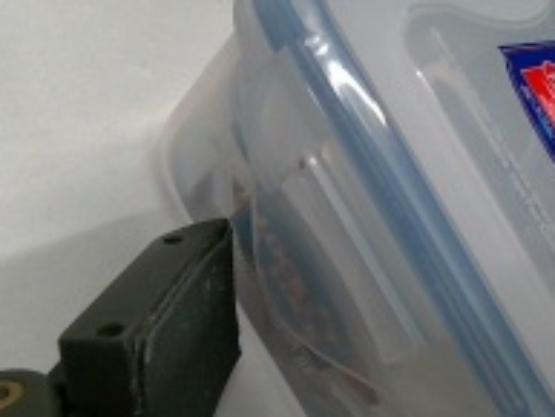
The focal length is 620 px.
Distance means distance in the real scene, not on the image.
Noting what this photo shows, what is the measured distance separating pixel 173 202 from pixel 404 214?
0.059 meters

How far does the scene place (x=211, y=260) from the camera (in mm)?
82

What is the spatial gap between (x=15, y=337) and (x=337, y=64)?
0.060 metres

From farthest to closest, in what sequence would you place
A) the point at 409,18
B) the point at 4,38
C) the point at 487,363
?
the point at 4,38 → the point at 409,18 → the point at 487,363

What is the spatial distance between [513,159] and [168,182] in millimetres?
63

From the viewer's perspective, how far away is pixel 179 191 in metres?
0.120

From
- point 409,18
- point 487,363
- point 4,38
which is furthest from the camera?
point 4,38

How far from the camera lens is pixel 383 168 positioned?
7.2cm

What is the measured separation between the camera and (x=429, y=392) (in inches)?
2.94

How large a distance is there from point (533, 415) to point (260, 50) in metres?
0.055

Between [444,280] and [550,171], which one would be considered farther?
[550,171]

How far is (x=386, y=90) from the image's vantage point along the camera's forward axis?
0.079 metres

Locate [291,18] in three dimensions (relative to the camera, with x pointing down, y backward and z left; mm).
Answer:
(-22, -76, -2)

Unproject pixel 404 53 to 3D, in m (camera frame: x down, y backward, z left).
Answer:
(-0.021, -0.085, -0.017)

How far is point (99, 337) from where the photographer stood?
0.064 m

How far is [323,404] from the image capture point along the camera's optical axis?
0.106 meters

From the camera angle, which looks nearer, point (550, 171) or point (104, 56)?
point (550, 171)

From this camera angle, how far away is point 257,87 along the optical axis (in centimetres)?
8.1

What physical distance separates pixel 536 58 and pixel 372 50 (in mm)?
45

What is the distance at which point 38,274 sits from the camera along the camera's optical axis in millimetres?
101

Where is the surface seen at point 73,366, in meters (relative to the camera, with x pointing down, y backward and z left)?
(0.016, -0.064, 0.020)

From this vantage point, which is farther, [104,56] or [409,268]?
[104,56]
